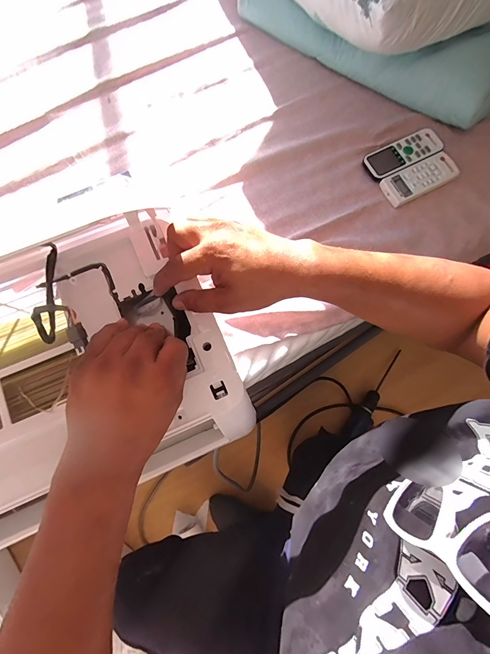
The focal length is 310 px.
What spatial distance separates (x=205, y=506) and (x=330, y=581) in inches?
28.23

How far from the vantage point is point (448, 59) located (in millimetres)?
528

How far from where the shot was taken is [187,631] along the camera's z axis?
49.1 cm

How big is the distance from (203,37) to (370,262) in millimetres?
669

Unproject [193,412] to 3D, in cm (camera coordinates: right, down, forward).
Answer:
(-5.3, 8.9, 32.2)

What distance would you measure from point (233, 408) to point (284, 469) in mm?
762

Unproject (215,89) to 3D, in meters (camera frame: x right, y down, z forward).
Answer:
(-0.058, -0.472, 0.619)

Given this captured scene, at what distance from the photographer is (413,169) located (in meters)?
0.555

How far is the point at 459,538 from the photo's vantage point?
0.186m

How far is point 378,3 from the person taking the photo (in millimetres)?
405

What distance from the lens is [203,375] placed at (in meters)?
0.326

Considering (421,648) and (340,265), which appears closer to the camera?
(421,648)

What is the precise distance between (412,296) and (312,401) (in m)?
0.744

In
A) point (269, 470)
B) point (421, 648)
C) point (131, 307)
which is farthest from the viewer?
point (269, 470)

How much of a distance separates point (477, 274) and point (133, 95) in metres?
0.677

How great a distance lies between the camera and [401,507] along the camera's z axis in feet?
0.864

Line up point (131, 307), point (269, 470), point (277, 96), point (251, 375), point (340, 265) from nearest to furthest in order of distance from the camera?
point (340, 265), point (131, 307), point (251, 375), point (277, 96), point (269, 470)

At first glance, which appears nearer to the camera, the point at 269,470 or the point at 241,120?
the point at 241,120

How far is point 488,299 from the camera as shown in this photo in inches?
11.95

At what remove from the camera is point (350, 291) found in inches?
12.41

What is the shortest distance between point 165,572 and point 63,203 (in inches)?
26.93

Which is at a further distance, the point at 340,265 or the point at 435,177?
the point at 435,177

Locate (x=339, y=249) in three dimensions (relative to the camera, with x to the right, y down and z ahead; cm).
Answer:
(9.5, -7.8, 31.5)
